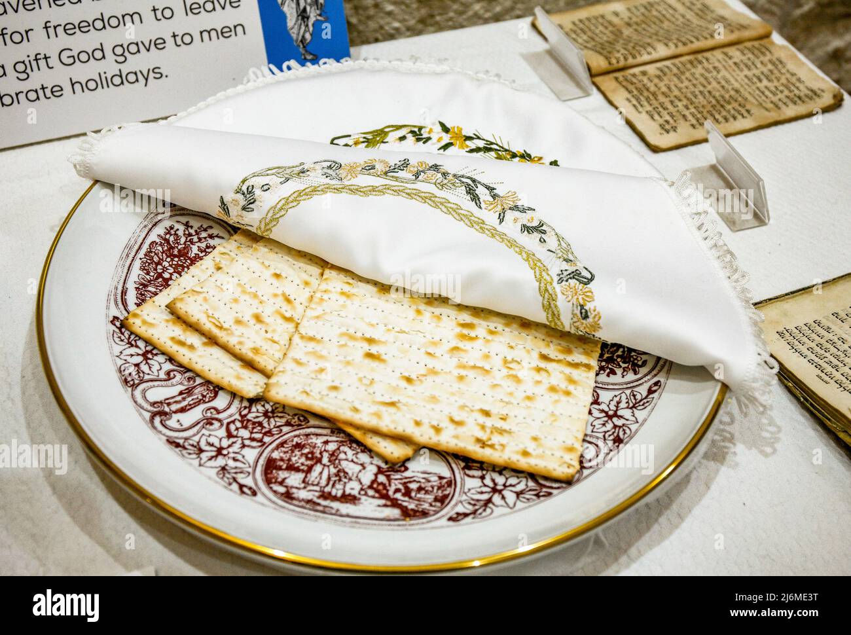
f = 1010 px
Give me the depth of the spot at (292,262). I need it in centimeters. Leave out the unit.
61.6

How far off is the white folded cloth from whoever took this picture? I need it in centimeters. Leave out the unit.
58.7

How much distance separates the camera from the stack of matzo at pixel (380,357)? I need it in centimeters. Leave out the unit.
56.2

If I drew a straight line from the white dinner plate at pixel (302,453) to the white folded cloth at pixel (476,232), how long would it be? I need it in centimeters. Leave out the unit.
16.2

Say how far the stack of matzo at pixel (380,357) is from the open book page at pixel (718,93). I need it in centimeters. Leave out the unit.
41.4

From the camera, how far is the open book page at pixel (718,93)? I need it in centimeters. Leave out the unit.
81.2

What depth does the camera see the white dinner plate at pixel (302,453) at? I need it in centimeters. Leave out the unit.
53.7

